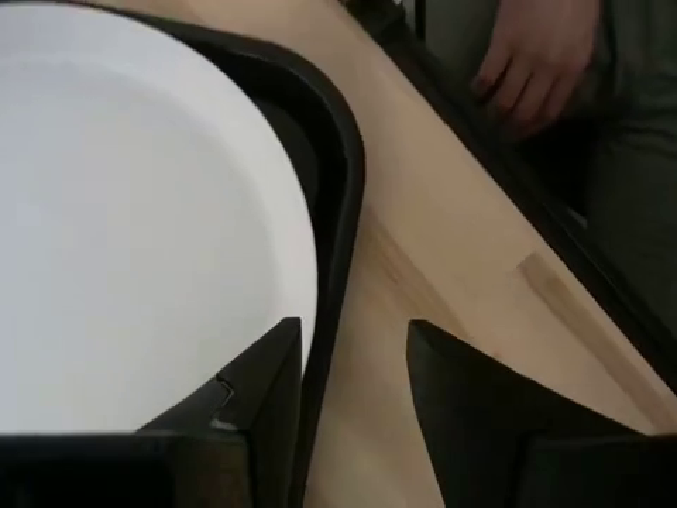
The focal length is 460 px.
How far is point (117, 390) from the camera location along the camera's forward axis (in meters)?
0.242

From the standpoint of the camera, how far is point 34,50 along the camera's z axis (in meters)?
0.228

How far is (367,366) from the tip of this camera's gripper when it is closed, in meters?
0.154

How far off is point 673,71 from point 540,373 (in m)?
0.471

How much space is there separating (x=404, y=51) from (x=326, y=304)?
15.4 centimetres

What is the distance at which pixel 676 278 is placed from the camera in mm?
515

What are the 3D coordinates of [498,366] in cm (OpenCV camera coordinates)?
(2.8, 2.0, 8.1)

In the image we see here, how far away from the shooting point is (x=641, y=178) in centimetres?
56.0

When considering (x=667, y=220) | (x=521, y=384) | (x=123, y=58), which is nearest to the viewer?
(x=521, y=384)

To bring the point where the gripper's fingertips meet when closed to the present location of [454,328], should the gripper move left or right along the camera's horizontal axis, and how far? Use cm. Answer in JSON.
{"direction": "right", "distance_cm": 6.2}

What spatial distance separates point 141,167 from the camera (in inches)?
9.89

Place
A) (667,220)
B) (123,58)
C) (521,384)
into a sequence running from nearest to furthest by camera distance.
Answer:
(521,384)
(123,58)
(667,220)

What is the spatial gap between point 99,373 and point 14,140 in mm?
136

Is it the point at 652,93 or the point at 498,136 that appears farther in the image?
the point at 652,93

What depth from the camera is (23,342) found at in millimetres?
239

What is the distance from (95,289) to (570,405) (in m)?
0.246

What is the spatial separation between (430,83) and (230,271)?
6.20 inches

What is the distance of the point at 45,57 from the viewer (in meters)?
0.231

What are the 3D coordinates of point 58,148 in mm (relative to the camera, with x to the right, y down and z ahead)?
(-156, -58, 245)

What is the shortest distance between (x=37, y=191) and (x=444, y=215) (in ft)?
0.762

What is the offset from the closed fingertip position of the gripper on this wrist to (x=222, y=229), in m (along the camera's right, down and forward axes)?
(-0.069, -0.034, 0.140)

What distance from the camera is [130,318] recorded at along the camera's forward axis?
248 mm

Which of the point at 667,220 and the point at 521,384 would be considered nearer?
the point at 521,384

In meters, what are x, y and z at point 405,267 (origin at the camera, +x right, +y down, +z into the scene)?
(0.039, 0.008, 0.270)

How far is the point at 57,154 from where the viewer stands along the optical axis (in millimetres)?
245

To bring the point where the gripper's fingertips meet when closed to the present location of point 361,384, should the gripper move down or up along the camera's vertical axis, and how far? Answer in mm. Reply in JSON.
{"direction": "down", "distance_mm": 53}

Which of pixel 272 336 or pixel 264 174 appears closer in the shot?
pixel 272 336
